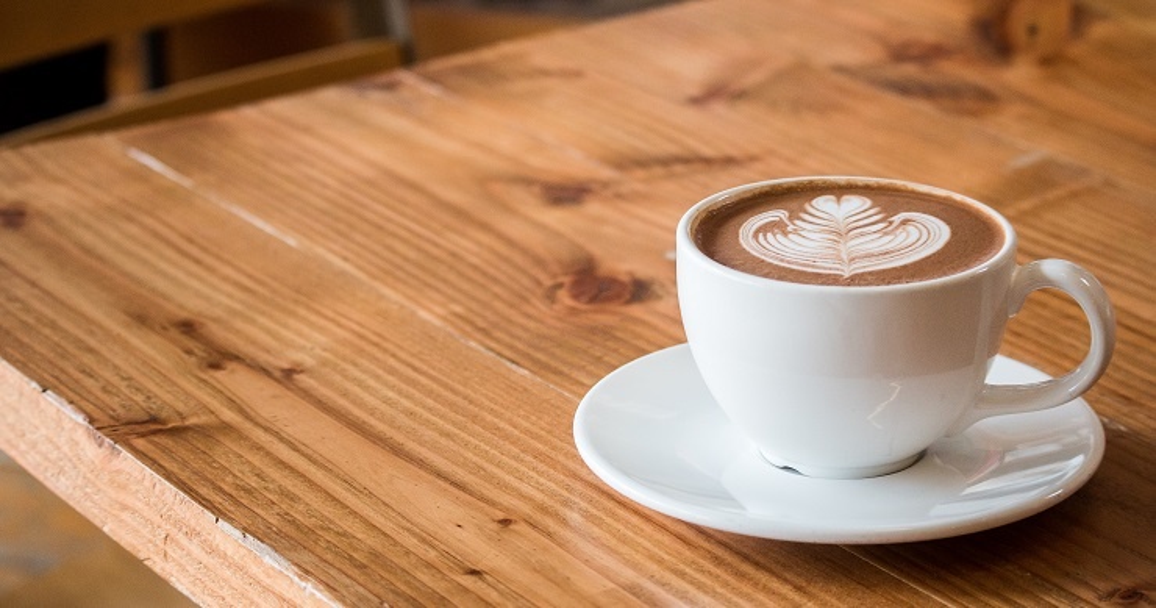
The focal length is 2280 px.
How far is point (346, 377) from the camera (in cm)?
73.6
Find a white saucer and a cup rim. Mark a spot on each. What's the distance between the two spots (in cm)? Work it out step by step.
White saucer: at (780, 504), depth ≈ 63.6 cm
Cup rim: at (841, 178), depth ≈ 69.4 cm
Offset in the image plane ≈ 9.7 cm
Depth offset = 69.4 - 63.6 = 5.8 cm
Straight-line distance = sqrt(offset in the image plane^2 + depth offset^2) = sqrt(9.7^2 + 5.8^2) = 11.3 cm
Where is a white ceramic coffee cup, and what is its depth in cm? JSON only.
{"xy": [867, 349], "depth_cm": 62.4}
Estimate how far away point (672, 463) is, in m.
0.661
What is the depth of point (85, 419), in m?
0.705
